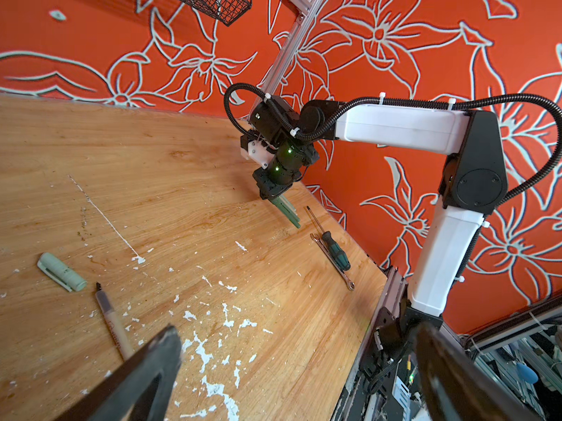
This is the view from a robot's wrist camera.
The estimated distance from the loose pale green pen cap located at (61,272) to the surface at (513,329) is 96 cm.
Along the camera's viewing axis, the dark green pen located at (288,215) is 63 cm out.
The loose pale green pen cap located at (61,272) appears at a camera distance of 30 cm.
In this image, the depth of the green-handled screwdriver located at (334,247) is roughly 62 cm.
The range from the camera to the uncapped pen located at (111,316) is 30 cm.
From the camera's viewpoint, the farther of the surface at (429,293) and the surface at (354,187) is the surface at (354,187).
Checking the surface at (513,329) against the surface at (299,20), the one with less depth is the surface at (513,329).
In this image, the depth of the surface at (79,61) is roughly 48 cm.
